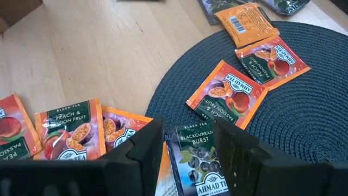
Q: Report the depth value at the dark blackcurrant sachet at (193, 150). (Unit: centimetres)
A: 16.5 cm
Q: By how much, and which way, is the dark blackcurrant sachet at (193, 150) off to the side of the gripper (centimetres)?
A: right: 0.8 cm
